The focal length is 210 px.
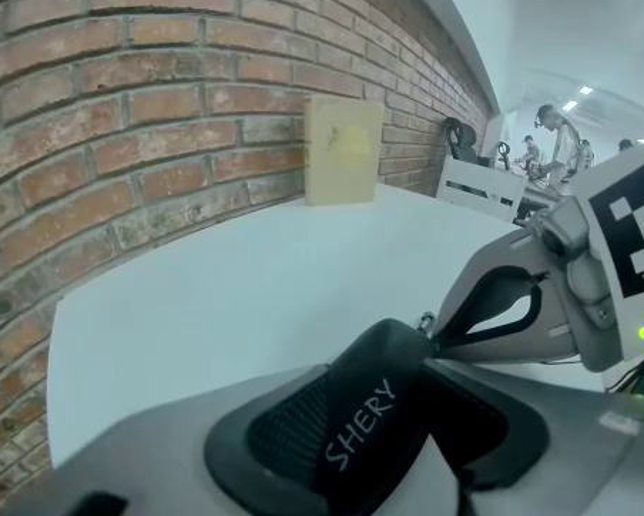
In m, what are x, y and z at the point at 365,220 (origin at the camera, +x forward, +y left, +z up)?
(0.416, -0.085, 0.076)

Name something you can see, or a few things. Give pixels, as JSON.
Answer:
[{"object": "black glasses case", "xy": [351, 432]}]

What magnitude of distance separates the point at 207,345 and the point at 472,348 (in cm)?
22.5

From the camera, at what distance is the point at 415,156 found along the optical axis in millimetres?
867

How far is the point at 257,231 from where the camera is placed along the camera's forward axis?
382mm

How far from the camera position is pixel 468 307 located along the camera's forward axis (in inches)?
5.33

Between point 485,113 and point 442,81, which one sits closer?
point 442,81

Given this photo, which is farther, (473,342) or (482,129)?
(482,129)

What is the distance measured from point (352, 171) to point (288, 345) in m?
0.39

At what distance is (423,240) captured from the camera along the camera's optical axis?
0.35 meters

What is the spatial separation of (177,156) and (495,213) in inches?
41.05

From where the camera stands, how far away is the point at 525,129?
2069mm

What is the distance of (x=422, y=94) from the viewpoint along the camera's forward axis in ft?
2.34

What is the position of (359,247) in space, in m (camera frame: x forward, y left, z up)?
(0.332, -0.059, 0.017)

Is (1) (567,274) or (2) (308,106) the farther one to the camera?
(2) (308,106)

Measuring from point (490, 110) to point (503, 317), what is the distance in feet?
9.60

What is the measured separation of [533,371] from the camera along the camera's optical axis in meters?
0.14

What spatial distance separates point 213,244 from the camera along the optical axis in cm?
34.7
